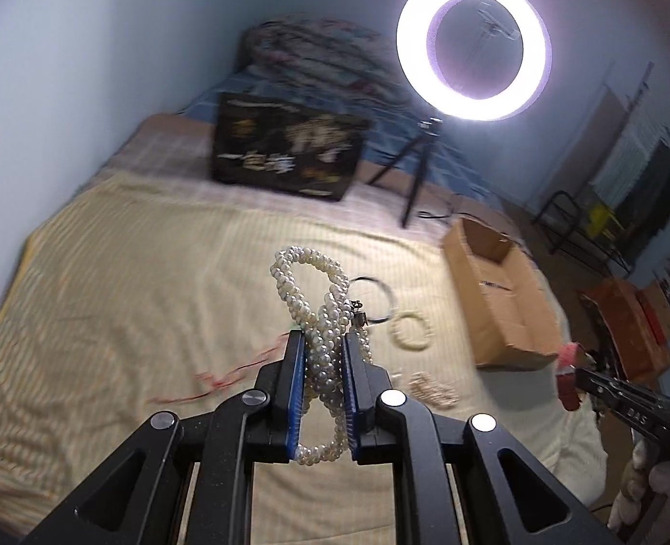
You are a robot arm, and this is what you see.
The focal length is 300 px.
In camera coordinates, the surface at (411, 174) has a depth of 73.9 centimeters.
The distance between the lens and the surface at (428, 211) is 60.2 centimeters.
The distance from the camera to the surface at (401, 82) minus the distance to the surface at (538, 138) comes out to -59.7 centimeters.
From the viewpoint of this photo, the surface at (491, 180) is 191.1 centimeters away.
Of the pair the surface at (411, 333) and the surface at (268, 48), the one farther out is the surface at (268, 48).
